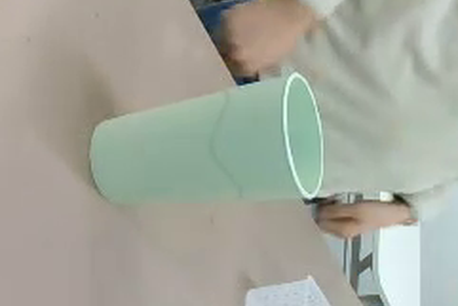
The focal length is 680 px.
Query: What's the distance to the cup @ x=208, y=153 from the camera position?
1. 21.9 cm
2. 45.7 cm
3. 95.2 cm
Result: 2
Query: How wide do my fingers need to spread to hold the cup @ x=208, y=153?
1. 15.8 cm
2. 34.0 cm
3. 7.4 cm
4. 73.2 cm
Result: 3
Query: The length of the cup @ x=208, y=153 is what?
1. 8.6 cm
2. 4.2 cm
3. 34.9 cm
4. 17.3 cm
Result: 4
